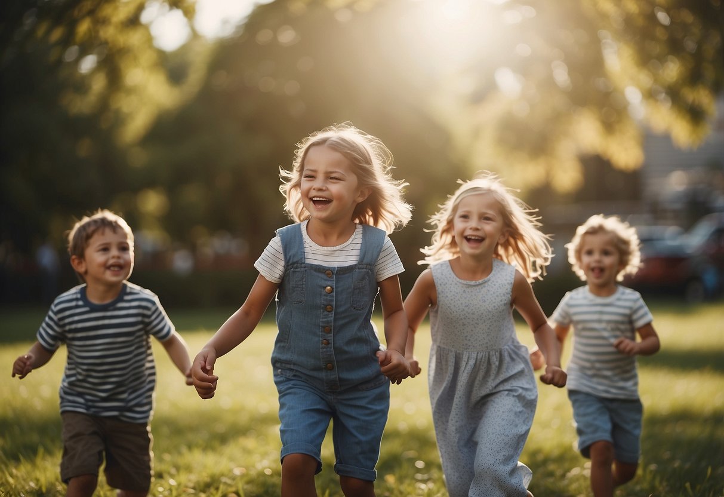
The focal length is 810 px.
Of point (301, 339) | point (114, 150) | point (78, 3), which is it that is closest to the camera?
point (301, 339)

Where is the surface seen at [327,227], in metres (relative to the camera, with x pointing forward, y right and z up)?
(3.71, -0.16, 0.09)

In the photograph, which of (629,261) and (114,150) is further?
(114,150)

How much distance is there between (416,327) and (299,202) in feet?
2.85

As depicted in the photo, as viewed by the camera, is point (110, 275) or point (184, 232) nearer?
point (110, 275)

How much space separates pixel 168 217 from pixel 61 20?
23938mm

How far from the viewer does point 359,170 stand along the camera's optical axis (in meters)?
3.78

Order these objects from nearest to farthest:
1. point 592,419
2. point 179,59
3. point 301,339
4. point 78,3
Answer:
point 301,339 < point 592,419 < point 78,3 < point 179,59

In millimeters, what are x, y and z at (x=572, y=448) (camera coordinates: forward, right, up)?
(5906, 1544, -1464)

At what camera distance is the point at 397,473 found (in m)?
5.08

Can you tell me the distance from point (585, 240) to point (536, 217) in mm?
388

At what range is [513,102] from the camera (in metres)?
12.7

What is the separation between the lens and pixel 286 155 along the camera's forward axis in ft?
77.8

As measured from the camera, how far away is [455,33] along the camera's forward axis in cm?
997

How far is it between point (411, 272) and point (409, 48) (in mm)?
9587

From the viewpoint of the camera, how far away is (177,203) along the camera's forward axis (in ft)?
89.5

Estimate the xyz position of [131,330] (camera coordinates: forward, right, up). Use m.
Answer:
(4.16, -1.19, -0.42)

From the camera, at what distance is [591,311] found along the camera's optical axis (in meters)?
4.75

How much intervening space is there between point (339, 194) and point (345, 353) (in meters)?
0.72

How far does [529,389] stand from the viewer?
3.97 meters

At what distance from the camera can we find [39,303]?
2489 cm

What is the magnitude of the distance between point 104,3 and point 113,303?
11.2 feet

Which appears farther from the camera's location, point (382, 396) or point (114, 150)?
point (114, 150)
